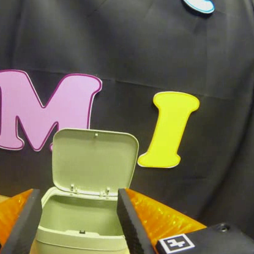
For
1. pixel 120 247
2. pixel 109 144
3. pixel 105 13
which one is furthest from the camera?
pixel 105 13

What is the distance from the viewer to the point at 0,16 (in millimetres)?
431

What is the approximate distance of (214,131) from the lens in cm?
67.2

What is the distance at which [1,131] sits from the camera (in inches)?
21.51

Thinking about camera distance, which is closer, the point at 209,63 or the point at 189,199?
the point at 209,63

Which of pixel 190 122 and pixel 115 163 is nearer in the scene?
pixel 115 163

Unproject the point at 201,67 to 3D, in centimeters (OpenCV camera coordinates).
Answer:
(25.7, -21.2, 59.4)

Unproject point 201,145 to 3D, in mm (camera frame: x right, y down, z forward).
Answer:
(276, 80, 684)

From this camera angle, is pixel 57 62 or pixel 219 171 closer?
pixel 57 62

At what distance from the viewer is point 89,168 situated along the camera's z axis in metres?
0.450

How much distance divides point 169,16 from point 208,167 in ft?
2.086

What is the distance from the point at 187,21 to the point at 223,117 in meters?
0.397

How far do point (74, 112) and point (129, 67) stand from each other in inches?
8.89

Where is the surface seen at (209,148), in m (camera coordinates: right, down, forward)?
(0.315, 0.096, 0.695)

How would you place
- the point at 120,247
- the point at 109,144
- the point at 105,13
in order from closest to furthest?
the point at 120,247 → the point at 109,144 → the point at 105,13

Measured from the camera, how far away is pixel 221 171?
743 mm

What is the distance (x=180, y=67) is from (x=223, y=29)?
0.893 feet

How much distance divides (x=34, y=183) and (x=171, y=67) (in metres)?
0.678

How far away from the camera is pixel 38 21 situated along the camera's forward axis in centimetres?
46.8

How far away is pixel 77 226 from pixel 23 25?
71.7 centimetres

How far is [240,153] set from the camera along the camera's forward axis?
70.7 cm

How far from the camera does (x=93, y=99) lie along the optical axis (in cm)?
56.5

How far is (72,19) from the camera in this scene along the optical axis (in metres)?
0.490
